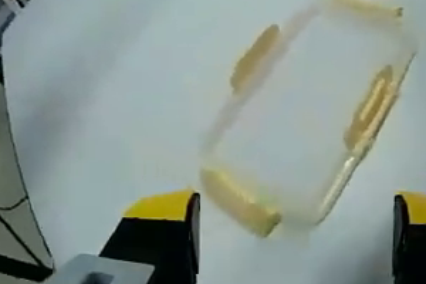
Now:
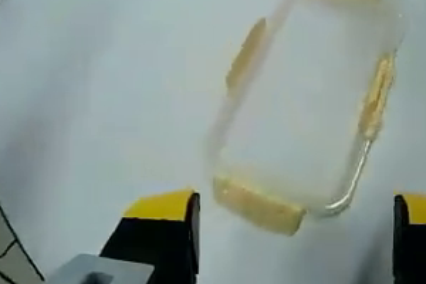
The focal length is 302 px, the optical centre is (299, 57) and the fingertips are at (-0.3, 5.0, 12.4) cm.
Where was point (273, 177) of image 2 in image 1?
[259, 178]
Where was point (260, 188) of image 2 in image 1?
[244, 188]
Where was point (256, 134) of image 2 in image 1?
[252, 135]
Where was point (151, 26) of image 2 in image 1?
[180, 21]
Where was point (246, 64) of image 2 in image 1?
[253, 68]
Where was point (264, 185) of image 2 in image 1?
[249, 185]
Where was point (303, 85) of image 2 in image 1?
[304, 94]
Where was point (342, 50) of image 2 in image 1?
[350, 63]
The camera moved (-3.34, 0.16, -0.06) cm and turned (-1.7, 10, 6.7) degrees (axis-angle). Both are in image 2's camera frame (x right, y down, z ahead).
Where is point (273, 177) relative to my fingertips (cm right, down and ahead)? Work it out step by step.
Match in image 1: (259, 178)
Lens distortion: small
Without the rotation = (259, 178) rotated by (1.7, -10, -6.7) degrees = (219, 179)
Parallax in x = 219 - 273 = -54 px
Pixels from centre = 219 - 299 = -80 px
Depth = (focal length * move right - pixels from centre * move ahead) / parallax = (302 * (-3.34) - (-80) * (-0.06)) / (-54) = (-1008.68 - 4.8) / (-54) = -1013.48 / (-54) = 18.8 cm
Right of the camera: about -1.7 cm
Down from the camera: about 7.9 cm
Offset = (right, down, depth) - fingertips = (-1.7, 7.9, 18.8) - (-0.3, 5.0, 12.4) = (-1.4, 2.9, 6.4) cm
Between the fingers? no
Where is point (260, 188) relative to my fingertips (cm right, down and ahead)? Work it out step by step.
Match in image 1: (244, 188)
Lens distortion: large, but it has little effect on this depth
Without the rotation = (244, 188) rotated by (1.7, -10, -6.7) degrees = (204, 192)
Parallax in x = 204 - 260 = -56 px
Pixels from centre = 204 - 299 = -95 px
Depth = (focal length * move right - pixels from centre * move ahead) / parallax = (302 * (-3.34) - (-95) * (-0.06)) / (-56) = (-1008.68 - 5.7) / (-56) = -1014.38 / (-56) = 18.1 cm
Right of the camera: about -2.5 cm
Down from the camera: about 8.5 cm
Offset = (right, down, depth) - fingertips = (-2.5, 8.5, 18.1) - (-0.3, 5.0, 12.4) = (-2.2, 3.5, 5.7) cm
Between the fingers? no
